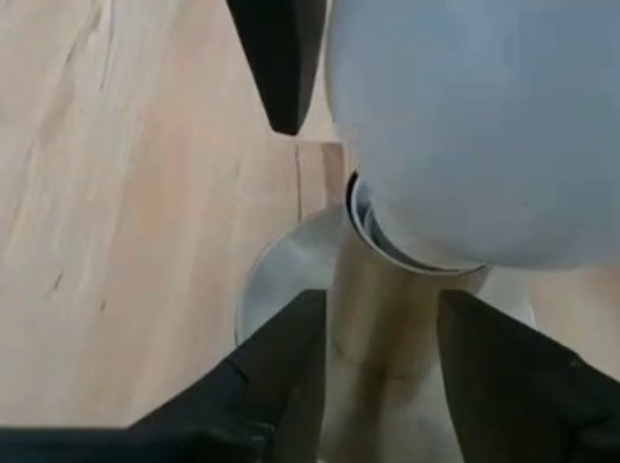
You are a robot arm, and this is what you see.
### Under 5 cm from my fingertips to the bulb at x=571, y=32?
nope

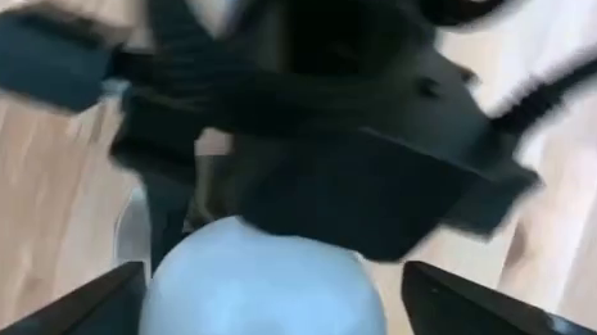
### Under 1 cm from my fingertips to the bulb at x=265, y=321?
nope

